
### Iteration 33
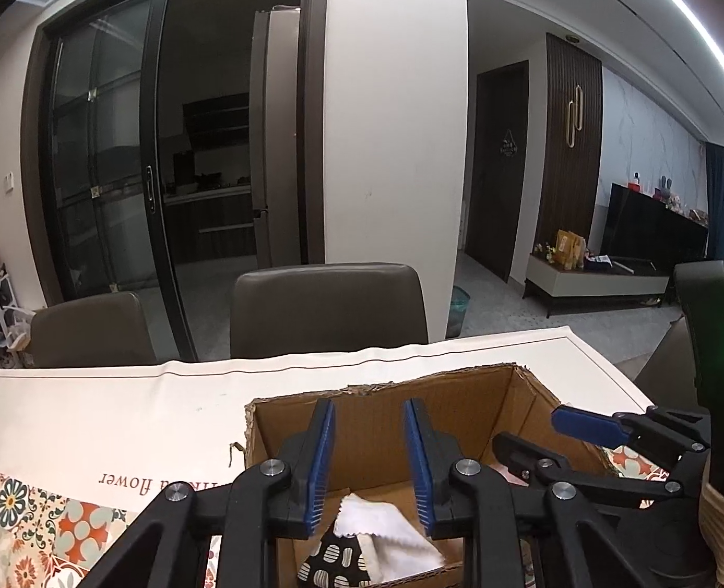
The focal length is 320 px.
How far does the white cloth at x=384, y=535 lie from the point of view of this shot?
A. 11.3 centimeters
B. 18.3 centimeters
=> B. 18.3 centimeters
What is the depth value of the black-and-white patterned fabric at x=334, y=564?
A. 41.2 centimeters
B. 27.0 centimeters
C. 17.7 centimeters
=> C. 17.7 centimeters
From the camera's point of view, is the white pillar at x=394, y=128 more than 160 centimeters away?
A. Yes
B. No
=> B. No

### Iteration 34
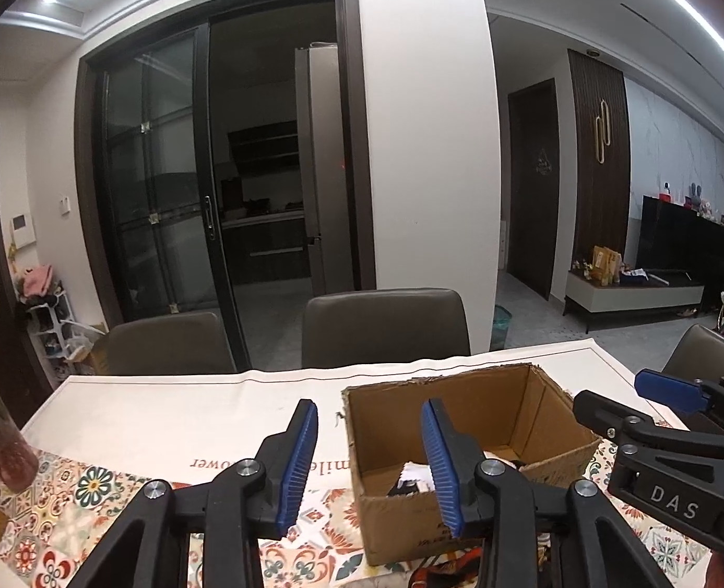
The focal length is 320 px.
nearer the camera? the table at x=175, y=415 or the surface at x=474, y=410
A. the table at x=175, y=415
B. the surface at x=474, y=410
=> B. the surface at x=474, y=410
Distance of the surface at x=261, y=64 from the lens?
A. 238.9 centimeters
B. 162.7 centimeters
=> A. 238.9 centimeters

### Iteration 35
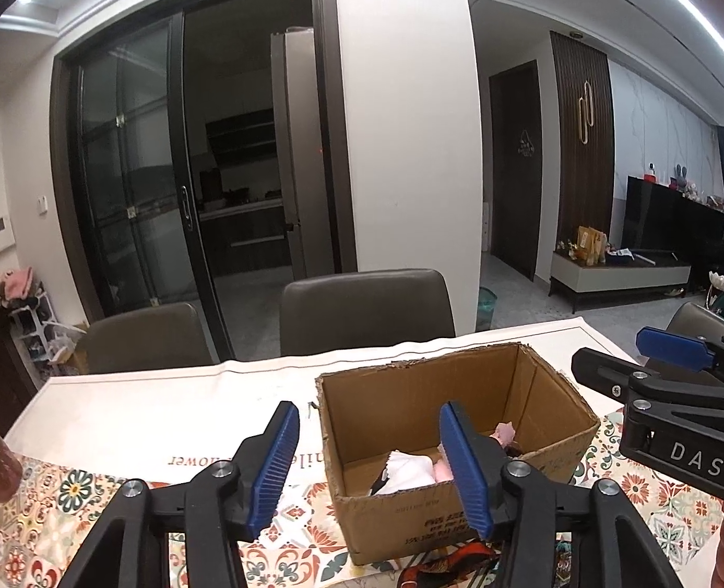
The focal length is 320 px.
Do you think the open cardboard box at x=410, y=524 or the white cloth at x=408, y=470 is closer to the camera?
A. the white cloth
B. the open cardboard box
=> B. the open cardboard box
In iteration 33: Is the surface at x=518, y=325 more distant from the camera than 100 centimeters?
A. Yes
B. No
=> A. Yes
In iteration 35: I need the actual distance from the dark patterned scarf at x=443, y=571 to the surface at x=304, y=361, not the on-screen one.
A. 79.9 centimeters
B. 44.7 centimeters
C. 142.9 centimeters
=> B. 44.7 centimeters
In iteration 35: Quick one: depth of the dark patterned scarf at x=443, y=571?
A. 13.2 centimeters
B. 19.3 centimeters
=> B. 19.3 centimeters
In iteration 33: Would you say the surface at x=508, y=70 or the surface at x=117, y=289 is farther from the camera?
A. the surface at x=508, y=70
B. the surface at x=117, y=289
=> A. the surface at x=508, y=70
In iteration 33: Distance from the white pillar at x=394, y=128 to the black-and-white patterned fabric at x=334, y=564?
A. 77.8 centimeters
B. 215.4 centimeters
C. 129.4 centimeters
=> C. 129.4 centimeters
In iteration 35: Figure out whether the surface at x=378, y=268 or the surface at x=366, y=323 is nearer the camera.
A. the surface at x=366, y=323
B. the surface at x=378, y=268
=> A. the surface at x=366, y=323
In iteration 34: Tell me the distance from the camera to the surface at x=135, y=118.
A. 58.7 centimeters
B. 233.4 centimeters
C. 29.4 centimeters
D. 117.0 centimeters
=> D. 117.0 centimeters
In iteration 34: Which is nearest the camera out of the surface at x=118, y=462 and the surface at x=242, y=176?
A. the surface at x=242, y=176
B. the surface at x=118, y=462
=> B. the surface at x=118, y=462
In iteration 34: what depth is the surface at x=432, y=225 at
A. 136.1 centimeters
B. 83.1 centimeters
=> A. 136.1 centimeters
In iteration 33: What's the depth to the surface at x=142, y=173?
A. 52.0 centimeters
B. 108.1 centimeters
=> B. 108.1 centimeters
